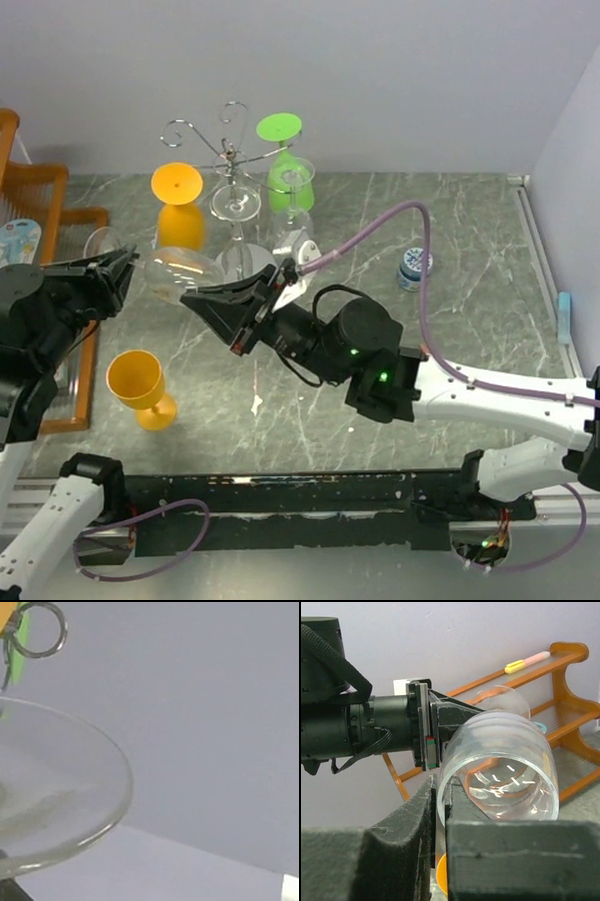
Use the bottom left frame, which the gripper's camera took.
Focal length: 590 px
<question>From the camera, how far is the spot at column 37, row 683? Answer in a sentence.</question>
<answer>The distance between the camera and the spot at column 37, row 683 comes out to 83.3 centimeters.</answer>
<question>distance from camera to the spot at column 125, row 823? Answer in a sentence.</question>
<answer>The spot at column 125, row 823 has a depth from the camera of 109.0 centimeters.</answer>
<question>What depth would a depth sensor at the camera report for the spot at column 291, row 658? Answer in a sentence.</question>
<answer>The range from the camera to the spot at column 291, row 658 is 75.6 centimeters.</answer>
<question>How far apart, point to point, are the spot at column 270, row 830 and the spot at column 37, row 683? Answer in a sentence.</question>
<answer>The spot at column 270, row 830 and the spot at column 37, row 683 are 46.2 centimeters apart.</answer>
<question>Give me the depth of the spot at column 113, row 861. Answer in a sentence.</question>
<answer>The z-distance from the camera to the spot at column 113, row 861 is 104.8 centimeters.</answer>
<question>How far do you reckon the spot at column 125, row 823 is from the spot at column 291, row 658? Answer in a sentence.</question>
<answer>As the crow flies, the spot at column 125, row 823 to the spot at column 291, row 658 is 45.6 centimeters.</answer>
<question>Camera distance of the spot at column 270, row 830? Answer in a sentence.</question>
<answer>The distance between the lens and the spot at column 270, row 830 is 104.4 centimeters.</answer>
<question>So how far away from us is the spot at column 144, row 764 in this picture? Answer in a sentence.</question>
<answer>In camera coordinates, the spot at column 144, row 764 has a depth of 94.8 centimeters.</answer>
